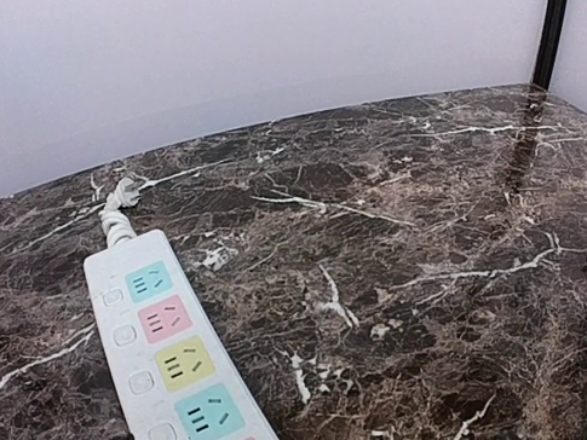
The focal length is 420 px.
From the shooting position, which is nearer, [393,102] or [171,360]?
[171,360]

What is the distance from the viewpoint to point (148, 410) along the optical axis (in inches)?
8.82

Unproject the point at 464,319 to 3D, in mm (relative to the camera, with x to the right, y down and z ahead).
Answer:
(134, 77, 300)

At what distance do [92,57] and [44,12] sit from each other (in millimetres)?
90

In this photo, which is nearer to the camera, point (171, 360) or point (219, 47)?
point (171, 360)

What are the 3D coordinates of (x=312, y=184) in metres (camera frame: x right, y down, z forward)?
(0.021, -0.039, 0.453)

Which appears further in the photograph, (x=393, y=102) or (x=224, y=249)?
(x=393, y=102)

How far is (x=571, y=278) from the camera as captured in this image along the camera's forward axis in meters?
0.32

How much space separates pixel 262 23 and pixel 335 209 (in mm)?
293

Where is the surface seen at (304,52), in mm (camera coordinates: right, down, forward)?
(15, -244, 572)

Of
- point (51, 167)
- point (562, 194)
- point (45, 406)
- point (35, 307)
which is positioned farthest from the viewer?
point (51, 167)

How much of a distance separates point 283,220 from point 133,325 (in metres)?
0.18

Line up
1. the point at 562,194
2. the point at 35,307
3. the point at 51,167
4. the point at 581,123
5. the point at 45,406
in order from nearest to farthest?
1. the point at 45,406
2. the point at 35,307
3. the point at 562,194
4. the point at 51,167
5. the point at 581,123

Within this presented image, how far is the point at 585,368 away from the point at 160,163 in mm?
506

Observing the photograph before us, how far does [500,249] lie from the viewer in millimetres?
359

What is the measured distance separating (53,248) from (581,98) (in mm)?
949

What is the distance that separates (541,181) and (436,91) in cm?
31.7

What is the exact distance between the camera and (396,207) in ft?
1.36

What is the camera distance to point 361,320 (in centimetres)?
30.8

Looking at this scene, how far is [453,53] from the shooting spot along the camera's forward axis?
26.14 inches

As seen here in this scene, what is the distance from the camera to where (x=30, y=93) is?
45.1 cm

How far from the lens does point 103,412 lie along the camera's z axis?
251 millimetres

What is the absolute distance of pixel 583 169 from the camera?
470mm
